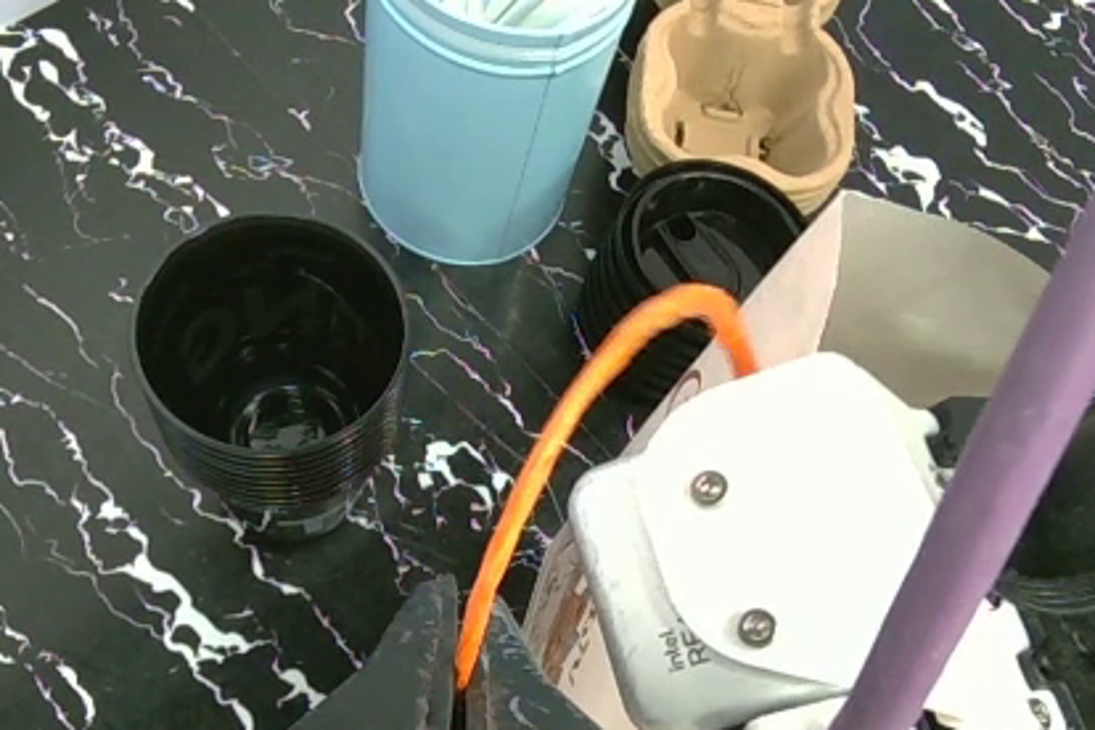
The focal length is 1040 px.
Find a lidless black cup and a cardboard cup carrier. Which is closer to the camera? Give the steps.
Lidless black cup: at (271, 358), depth: about 40.8 cm
Cardboard cup carrier: at (744, 54), depth: about 50.9 cm
Comparison: 40.8 < 50.9
Answer: lidless black cup
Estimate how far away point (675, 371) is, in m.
0.461
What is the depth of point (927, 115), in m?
0.580
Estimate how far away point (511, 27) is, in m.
0.365
